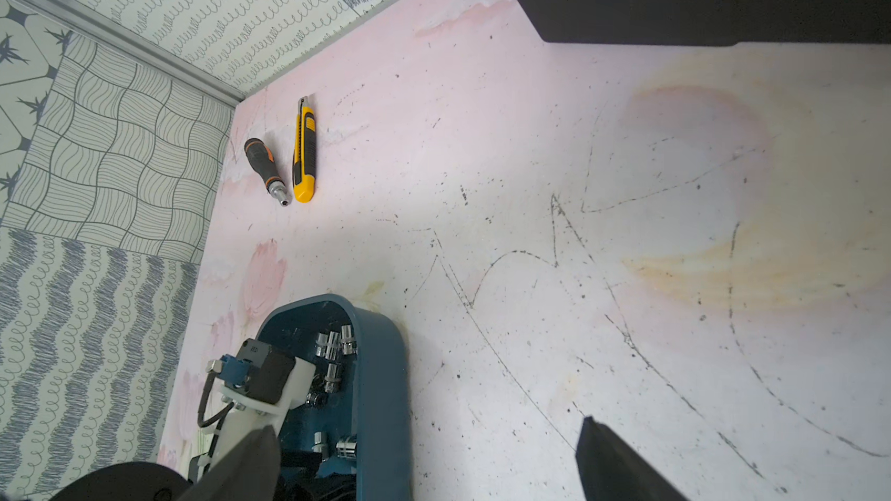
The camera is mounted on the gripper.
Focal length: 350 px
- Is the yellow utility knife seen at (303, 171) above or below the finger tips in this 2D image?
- In the 2D image, the yellow utility knife seen at (303, 171) is above the finger tips.
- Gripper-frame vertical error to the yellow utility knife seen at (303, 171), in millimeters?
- It's 39 mm down.
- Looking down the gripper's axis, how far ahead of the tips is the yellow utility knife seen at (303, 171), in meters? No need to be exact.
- Still 0.39 m.
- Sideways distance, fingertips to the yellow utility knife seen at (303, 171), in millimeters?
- It's 160 mm left.
